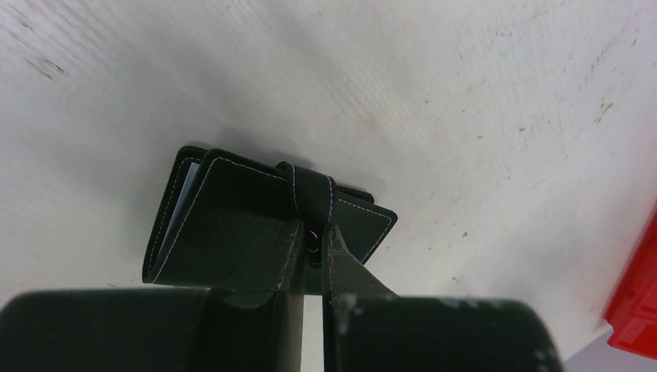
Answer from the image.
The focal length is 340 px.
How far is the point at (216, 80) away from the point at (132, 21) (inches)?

Estimated: 1.3 inches.

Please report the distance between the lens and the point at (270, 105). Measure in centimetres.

Its depth is about 14.5 centimetres.

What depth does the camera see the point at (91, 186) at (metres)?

The camera is 0.136 metres from the point at (91, 186).

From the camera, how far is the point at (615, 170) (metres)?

About 0.288 metres from the camera.

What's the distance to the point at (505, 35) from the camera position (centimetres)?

It's about 16.8 centimetres away.

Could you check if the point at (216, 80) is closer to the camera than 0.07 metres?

no

